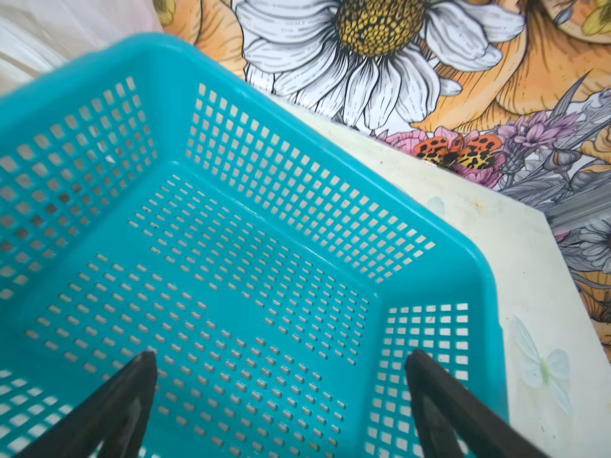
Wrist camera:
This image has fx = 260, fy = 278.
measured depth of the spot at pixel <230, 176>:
26.6 cm
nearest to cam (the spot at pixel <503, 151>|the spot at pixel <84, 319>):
The spot at pixel <84, 319>
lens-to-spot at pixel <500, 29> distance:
32.5 cm
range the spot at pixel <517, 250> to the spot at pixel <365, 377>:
36.5 cm
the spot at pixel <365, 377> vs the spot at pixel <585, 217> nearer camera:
The spot at pixel <365, 377>
